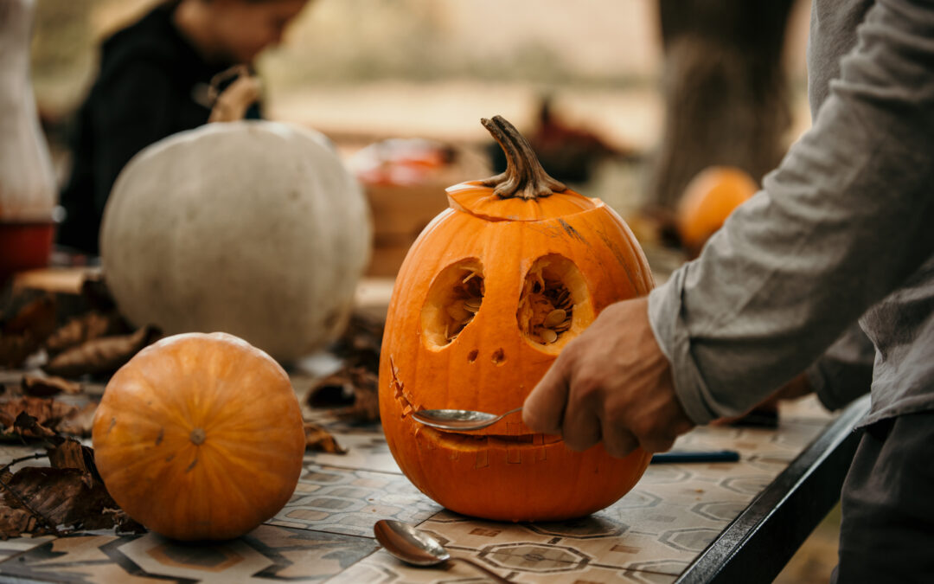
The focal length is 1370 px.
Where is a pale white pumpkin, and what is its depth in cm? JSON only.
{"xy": [238, 235], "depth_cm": 144.1}
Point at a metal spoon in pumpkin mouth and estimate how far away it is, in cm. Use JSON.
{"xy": [458, 419], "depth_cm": 97.7}
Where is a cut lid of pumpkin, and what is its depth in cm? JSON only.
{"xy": [517, 185], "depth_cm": 103.2}
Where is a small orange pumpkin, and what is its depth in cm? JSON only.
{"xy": [502, 338], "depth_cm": 98.2}
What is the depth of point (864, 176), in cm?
76.5
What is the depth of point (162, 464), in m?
0.913
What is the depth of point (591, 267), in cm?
99.6
